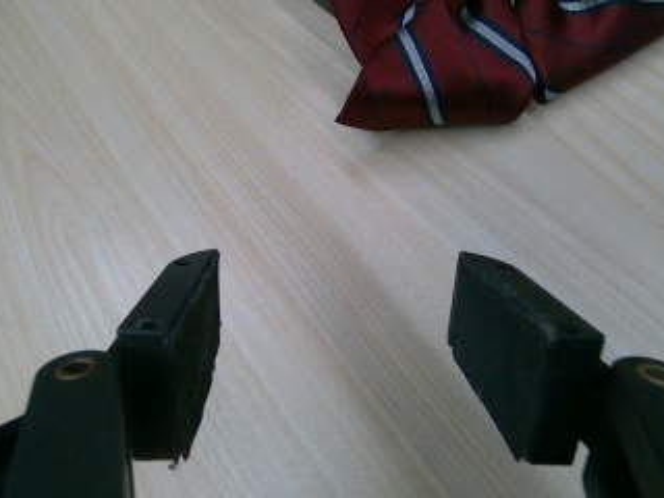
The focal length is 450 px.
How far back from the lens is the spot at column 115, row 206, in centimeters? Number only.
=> 19.8
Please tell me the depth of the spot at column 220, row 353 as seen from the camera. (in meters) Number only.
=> 0.170
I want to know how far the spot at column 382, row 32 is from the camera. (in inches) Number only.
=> 6.9
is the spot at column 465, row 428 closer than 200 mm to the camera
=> yep
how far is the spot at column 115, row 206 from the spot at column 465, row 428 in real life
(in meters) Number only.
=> 0.169
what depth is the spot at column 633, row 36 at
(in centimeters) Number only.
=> 17.4
